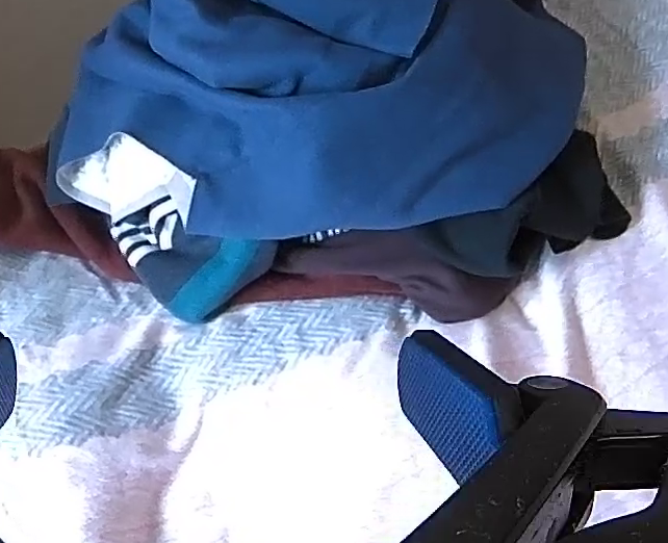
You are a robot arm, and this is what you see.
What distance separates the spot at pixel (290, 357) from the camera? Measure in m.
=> about 0.58 metres
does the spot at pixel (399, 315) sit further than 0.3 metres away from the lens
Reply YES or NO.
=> YES
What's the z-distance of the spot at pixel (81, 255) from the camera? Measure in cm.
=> about 65 centimetres
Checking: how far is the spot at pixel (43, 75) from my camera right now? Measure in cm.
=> about 156 centimetres
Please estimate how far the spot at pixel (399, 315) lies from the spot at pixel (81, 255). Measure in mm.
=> about 276 millimetres
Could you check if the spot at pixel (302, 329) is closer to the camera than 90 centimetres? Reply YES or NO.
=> YES
